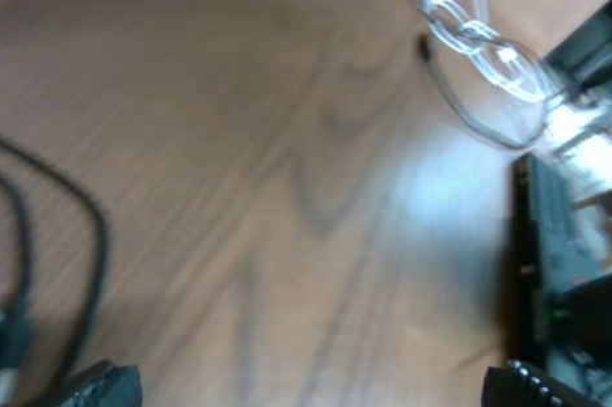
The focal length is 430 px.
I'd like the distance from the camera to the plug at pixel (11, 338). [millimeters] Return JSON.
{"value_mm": 164}
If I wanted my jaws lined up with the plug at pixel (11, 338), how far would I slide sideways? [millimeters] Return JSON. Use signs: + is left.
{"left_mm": 117}
